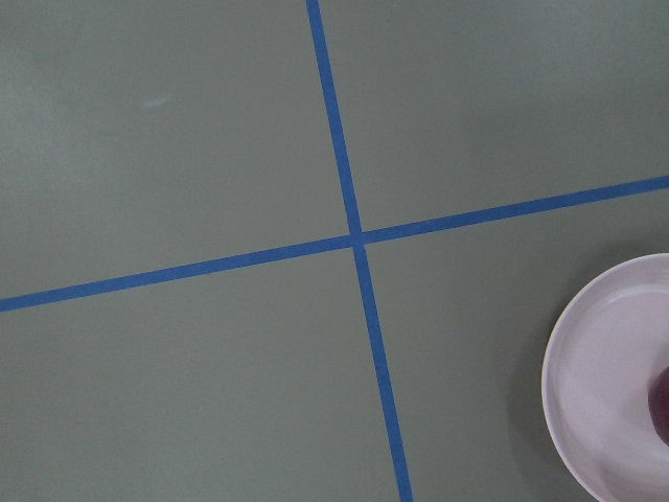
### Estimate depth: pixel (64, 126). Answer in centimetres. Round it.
40 cm

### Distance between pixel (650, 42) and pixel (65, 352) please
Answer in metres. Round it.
0.54 m

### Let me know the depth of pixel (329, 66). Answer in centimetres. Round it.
40 cm

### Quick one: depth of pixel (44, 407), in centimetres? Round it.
39 cm

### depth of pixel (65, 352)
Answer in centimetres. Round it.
39 cm

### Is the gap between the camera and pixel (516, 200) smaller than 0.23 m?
no

